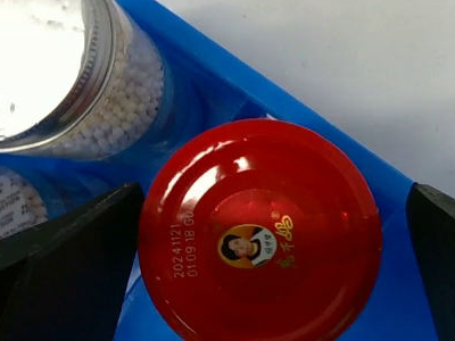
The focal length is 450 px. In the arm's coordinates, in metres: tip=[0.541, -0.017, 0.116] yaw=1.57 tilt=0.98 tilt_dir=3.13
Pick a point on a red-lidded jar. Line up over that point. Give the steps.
Red-lidded jar: pixel (259, 240)
Spot straight below the gripper: (272, 192)
Gap right in the picture: about -0.002 m
Gap up in the picture: about -0.012 m
Picture right, in the arm's axes = (cos(yaw), sin(yaw)) = (cos(1.57), sin(1.57)) = (0.001, 1.000)
Picture up, in the arm's axes = (-sin(yaw), cos(yaw)) = (-1.000, 0.001)
Move = gap right * picture right + gap up * picture up = -0.002 * (0.001, 1.000) + (-0.012) * (-1.000, 0.001) = (0.012, -0.002) m
Goal = tip + move = (0.541, -0.017) + (0.012, -0.002) = (0.553, -0.019) m
Distance to move = sqrt(0.012^2 + (-0.002)^2) = 0.012 m
Lined up before the move (within 0.02 m)? 0.012 < 0.02, so yes
